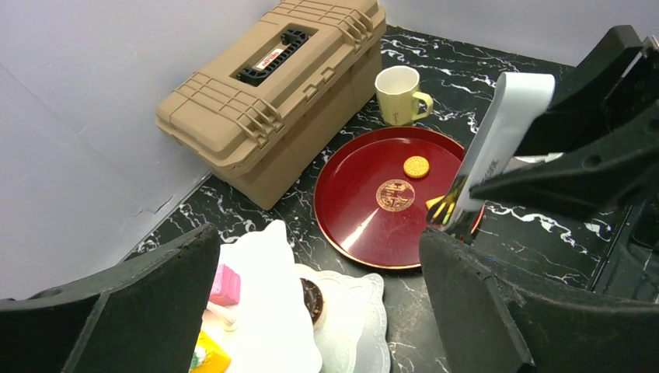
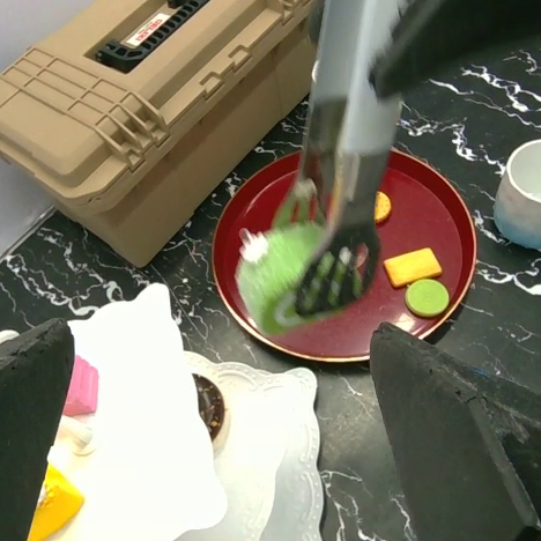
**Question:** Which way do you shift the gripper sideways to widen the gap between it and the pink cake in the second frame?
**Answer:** right

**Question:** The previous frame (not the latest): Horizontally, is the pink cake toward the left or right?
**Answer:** left

